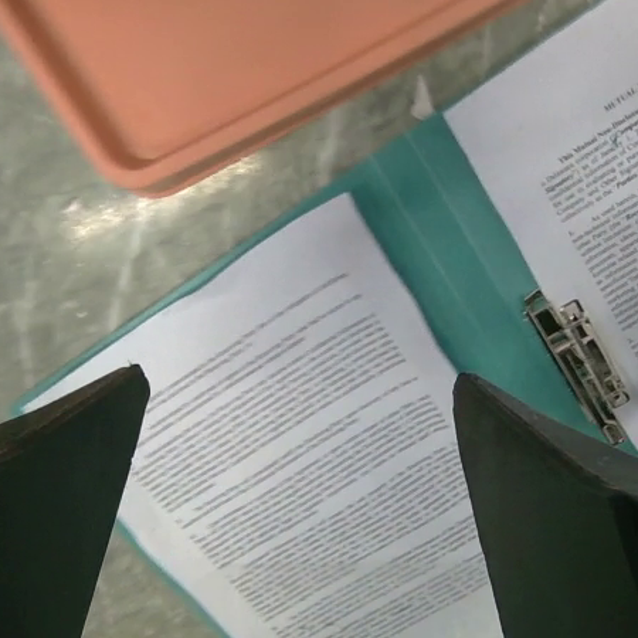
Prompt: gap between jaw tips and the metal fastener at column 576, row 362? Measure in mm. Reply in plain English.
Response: Distance from the fingertips to the metal fastener at column 576, row 362: 206 millimetres.

